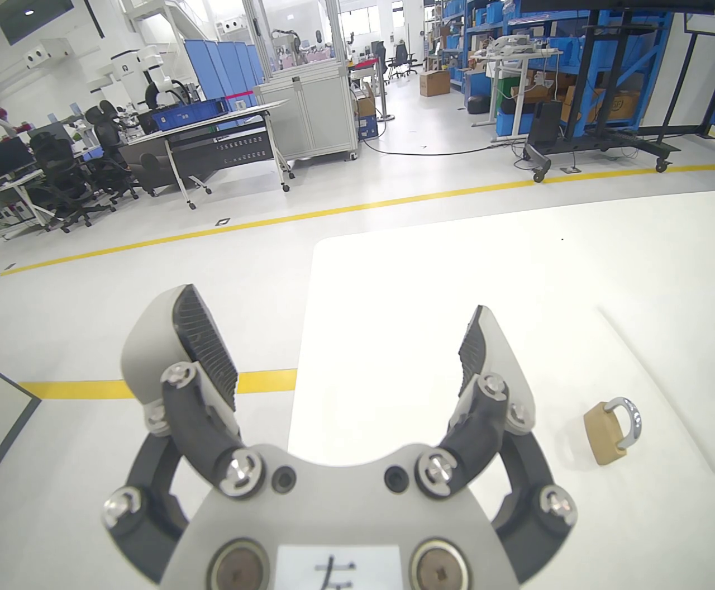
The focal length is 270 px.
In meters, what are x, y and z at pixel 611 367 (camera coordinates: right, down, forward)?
(0.276, 0.076, 0.261)

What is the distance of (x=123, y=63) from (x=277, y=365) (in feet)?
9.832

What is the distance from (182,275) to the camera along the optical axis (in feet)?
5.418

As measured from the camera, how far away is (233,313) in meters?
1.345

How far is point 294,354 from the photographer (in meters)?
1.115

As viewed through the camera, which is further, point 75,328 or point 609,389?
point 75,328

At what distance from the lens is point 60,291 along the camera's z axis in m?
1.769

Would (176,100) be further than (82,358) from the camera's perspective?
Yes

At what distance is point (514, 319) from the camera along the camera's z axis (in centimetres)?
32.2

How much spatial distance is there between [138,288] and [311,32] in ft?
15.302

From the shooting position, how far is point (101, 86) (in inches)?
87.31

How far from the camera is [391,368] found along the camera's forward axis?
0.307 meters

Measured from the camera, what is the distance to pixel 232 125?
90.26 inches

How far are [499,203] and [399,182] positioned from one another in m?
0.809

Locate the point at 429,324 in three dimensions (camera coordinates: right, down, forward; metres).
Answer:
(0.105, 0.038, 0.338)

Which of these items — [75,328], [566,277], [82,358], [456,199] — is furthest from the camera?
[456,199]

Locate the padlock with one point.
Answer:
(606, 439)
